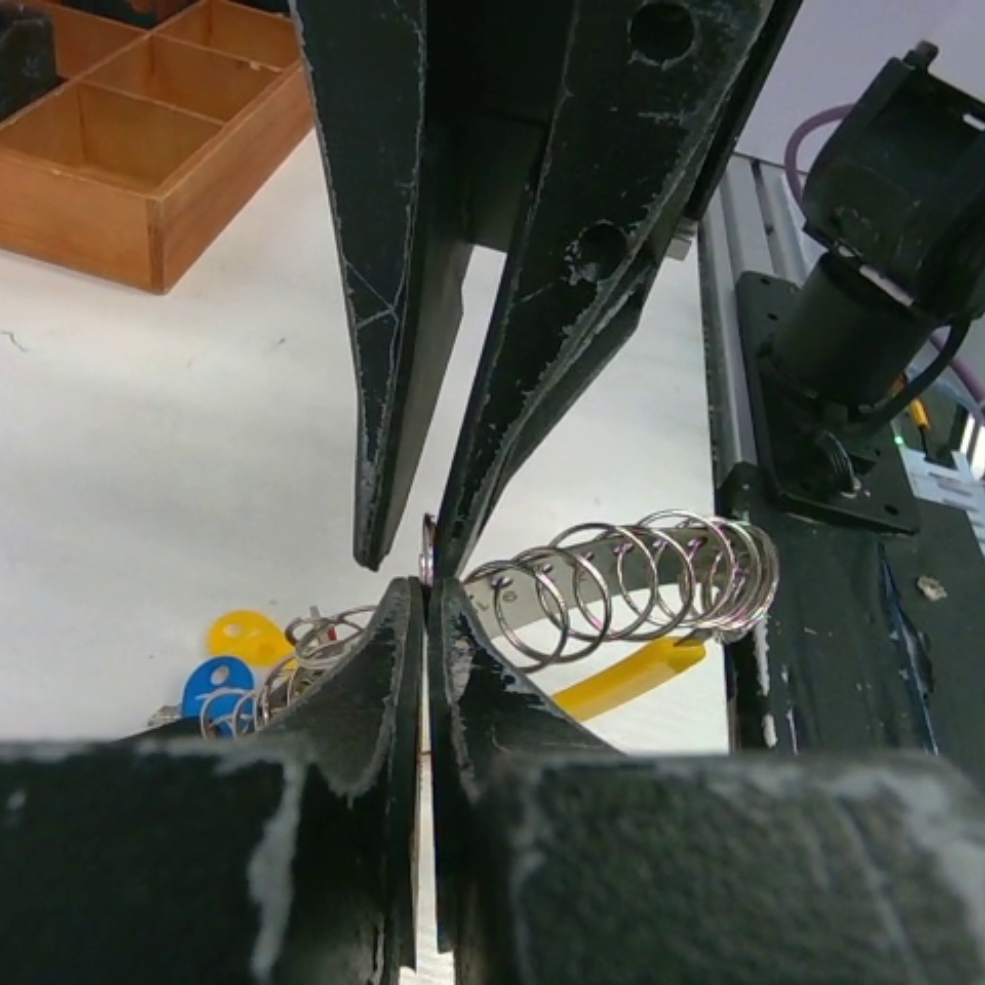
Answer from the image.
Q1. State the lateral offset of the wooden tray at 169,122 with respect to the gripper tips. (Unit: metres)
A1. left 0.133 metres

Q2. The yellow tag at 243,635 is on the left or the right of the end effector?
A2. left

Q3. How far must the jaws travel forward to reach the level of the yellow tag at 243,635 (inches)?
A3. 1.9 inches

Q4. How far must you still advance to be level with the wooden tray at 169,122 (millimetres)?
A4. 324 millimetres

